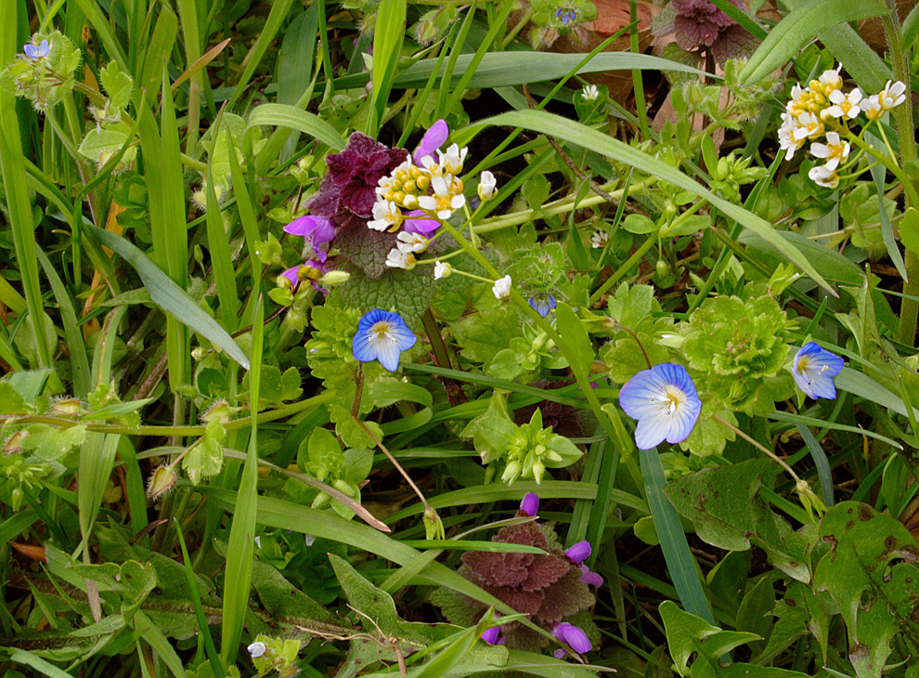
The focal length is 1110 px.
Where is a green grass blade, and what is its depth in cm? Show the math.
Pixel: (652, 169)
Opposite edges: (501, 113), (835, 294)
Size in the image = √((835 − 501)² + (294 − 113)²) = 380 px
Actual size ≈ 4.5 cm
Distance from the camera = focal length × actual size / size in the image = 1110 × 4.5 / 380 = 13.1 cm
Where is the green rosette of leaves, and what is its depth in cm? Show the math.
Pixel: (740, 352)
Opposite edges: (715, 297), (768, 413)
Size in the image = √((768 − 715)² + (413 − 297)²) = 128 px
Actual size ≈ 1.5 cm
Distance from the camera = focal length × actual size / size in the image = 1110 × 1.5 / 128 = 13.0 cm
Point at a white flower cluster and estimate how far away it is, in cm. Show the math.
Pixel: (830, 120)
Opposite edges: (785, 154), (899, 82)
Size in the image = √((899 − 785)² + (154 − 82)²) = 135 px
Actual size ≈ 1.7 cm
Distance from the camera = focal length × actual size / size in the image = 1110 × 1.7 / 135 = 14.0 cm
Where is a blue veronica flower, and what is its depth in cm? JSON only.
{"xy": [661, 404], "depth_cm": 13.4}
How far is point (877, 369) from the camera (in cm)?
14.1
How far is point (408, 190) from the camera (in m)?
0.128
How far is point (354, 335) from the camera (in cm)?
14.2
